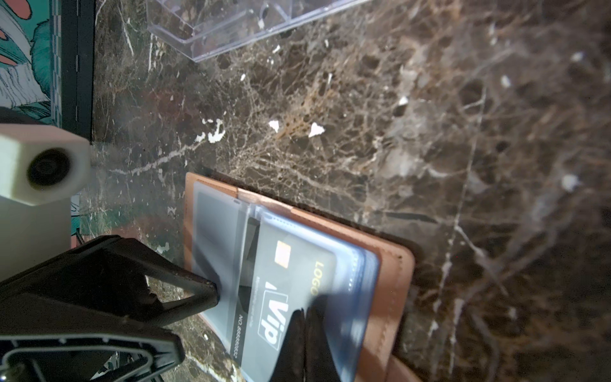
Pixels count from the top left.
What is the distance between the camera and the credit cards at (287,284)? [cm]
It's roughly 10.3cm from the lens.
Range to pixel (238,349)? [cm]
I'd say 12.7cm.
Camera-to-pixel (365,327) range? [cm]
Depth: 8.4cm.
I need to know which is nearer the camera, pixel (61,286) or pixel (516,56).
Pixel (516,56) is in front.
